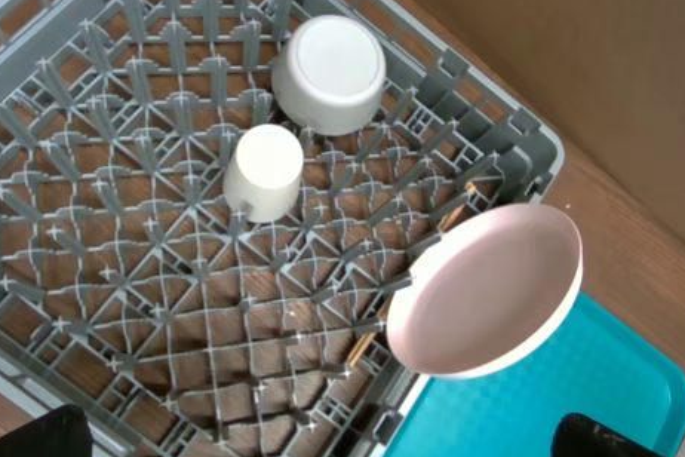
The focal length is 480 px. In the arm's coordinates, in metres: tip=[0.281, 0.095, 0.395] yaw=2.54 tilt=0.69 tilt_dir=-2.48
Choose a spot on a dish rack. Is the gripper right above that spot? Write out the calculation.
Dish rack: pixel (211, 396)
Where the gripper would land: (224, 371)
Gap right in the image ≈ -0.012 m
Gap up in the image ≈ -0.024 m
Image right, in the arm's axes = (cos(yaw), sin(yaw)) = (cos(2.54), sin(2.54)) = (-0.824, 0.566)
Image up, in the arm's axes = (-sin(yaw), cos(yaw)) = (-0.566, -0.824)
Move = gap right · image right + gap up · image up = -0.012 · (-0.824, 0.566) + (-0.024) · (-0.566, -0.824) = (0.023, 0.013) m
Goal = tip + move = (0.281, 0.095) + (0.023, 0.013) = (0.304, 0.108) m
Length of the move = √(0.023² + 0.013²) = 0.026 m
Lined up (within 0.02 m)? 0.026 ≥ 0.02, so no
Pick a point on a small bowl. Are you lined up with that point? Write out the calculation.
Small bowl: pixel (485, 304)
Where the gripper would land: (224, 371)
Gap right in the image ≈ 0.212 m
Gap up in the image ≈ 0.059 m
Image right, in the arm's axes = (cos(yaw), sin(yaw)) = (cos(2.54), sin(2.54)) = (-0.824, 0.566)
Image up, in the arm's axes = (-sin(yaw), cos(yaw)) = (-0.566, -0.824)
Move = gap right · image right + gap up · image up = 0.212 · (-0.824, 0.566) + 0.059 · (-0.566, -0.824) = (-0.208, 0.071) m
Goal = tip + move = (0.281, 0.095) + (-0.208, 0.071) = (0.073, 0.166) m
Length of the move = √((-0.208)² + 0.071²) = 0.220 m
Lined up (within 0.02 m)? 0.220 ≥ 0.02, so no
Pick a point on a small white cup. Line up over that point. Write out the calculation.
Small white cup: pixel (329, 61)
Where the gripper would land: (224, 371)
Gap right in the image ≈ 0.081 m
Gap up in the image ≈ 0.290 m
Image right, in the arm's axes = (cos(yaw), sin(yaw)) = (cos(2.54), sin(2.54)) = (-0.824, 0.566)
Image up, in the arm's axes = (-sin(yaw), cos(yaw)) = (-0.566, -0.824)
Move = gap right · image right + gap up · image up = 0.081 · (-0.824, 0.566) + 0.290 · (-0.566, -0.824) = (-0.231, -0.193) m
Goal = tip + move = (0.281, 0.095) + (-0.231, -0.193) = (0.050, -0.098) m
Length of the move = √((-0.231)² + (-0.193)²) = 0.301 m
Lined up to begin with (within 0.02 m)? 0.301 ≥ 0.02, so no
